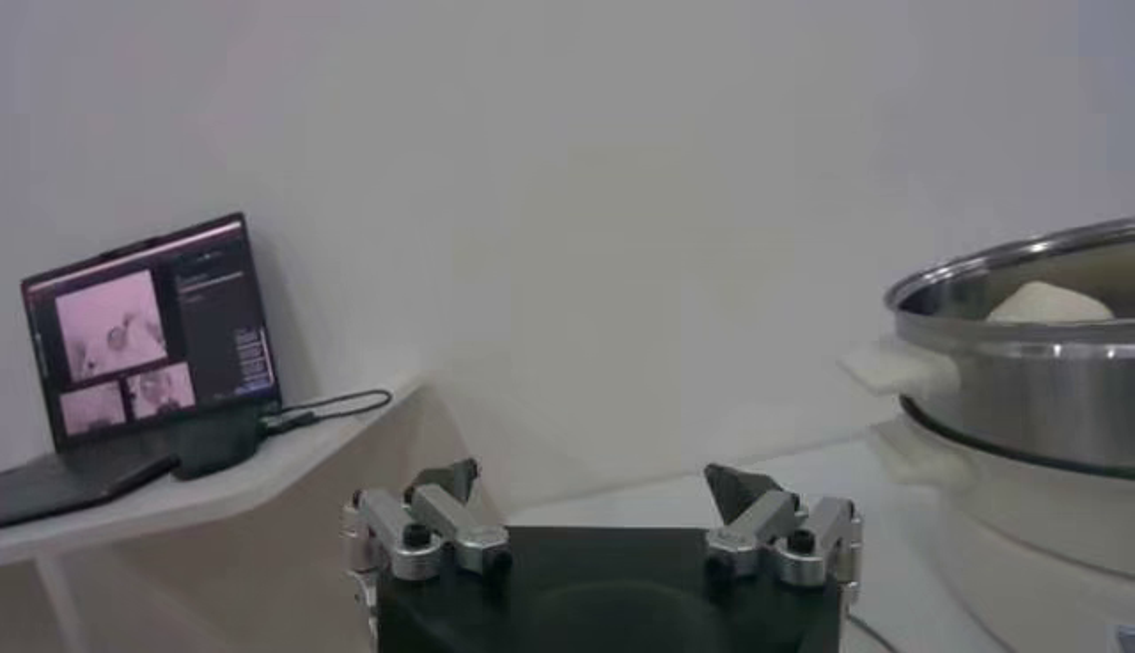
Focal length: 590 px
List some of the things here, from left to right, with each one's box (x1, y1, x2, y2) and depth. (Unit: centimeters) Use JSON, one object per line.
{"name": "black laptop", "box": [0, 215, 280, 525], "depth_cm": 76.9}
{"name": "black cable", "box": [261, 389, 394, 438], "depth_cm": 61.7}
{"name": "metal steamer pot", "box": [842, 218, 1135, 577], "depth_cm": 29.8}

